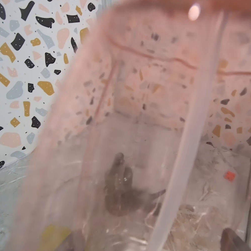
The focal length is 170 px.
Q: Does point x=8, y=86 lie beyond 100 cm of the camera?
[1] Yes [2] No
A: 2
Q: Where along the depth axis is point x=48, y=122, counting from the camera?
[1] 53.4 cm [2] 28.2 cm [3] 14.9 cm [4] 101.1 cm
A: 1
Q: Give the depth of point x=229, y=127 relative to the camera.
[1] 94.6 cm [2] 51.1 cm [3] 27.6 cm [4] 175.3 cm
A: 2
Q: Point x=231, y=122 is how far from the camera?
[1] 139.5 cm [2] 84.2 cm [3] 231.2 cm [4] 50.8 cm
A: 4
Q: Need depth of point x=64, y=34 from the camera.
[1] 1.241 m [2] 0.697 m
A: 2
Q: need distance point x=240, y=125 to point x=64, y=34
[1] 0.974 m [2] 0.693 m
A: 2
